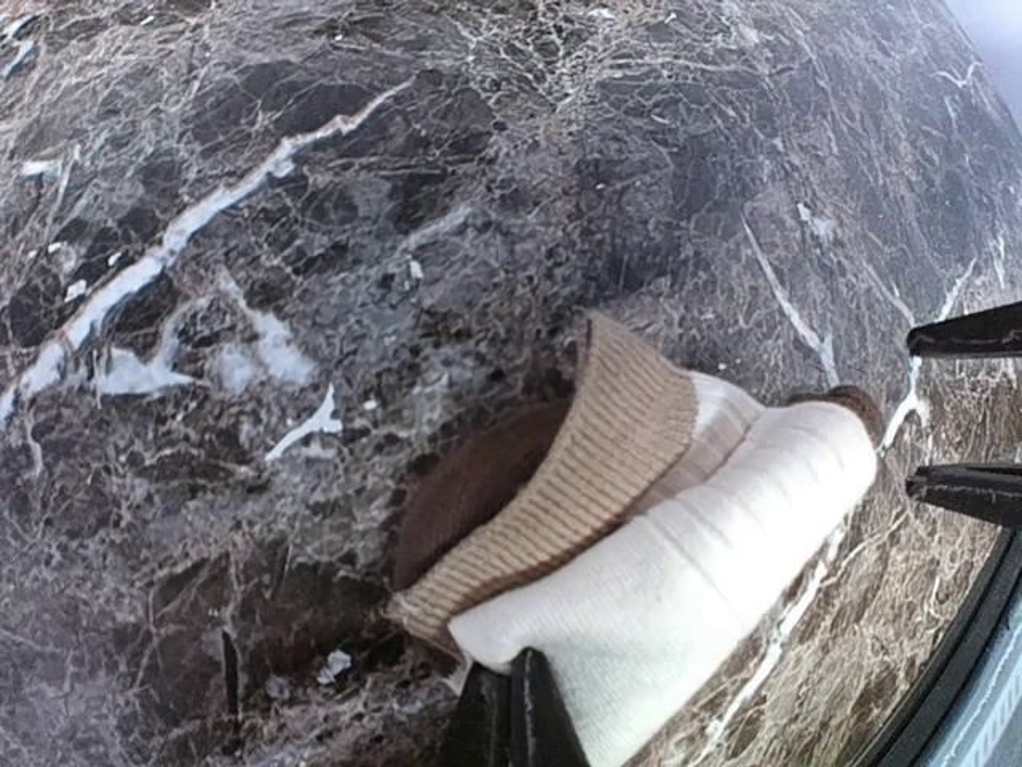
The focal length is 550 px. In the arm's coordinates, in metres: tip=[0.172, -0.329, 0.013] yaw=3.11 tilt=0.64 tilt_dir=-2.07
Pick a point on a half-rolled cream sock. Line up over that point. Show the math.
Half-rolled cream sock: at (636, 622)
Where the gripper would land: (491, 653)
Offset right in the image ≈ 0.017 m
Offset up in the image ≈ 0.012 m
Image right, in the arm's axes = (cos(yaw), sin(yaw)) = (cos(3.11), sin(3.11)) = (-1.000, 0.032)
Image up, in the arm's axes = (-sin(yaw), cos(yaw)) = (-0.032, -1.000)
Move = offset right × image right + offset up × image up = 0.017 × (-1.000, 0.032) + 0.012 × (-0.032, -1.000) = (-0.017, -0.011) m
Goal = tip + move = (0.172, -0.329) + (-0.017, -0.011) = (0.155, -0.340) m
Distance to move = √((-0.017)² + (-0.011)²) = 0.02025 m
Already lined up (within 0.02 m)? 0.02025 ≥ 0.02, so no
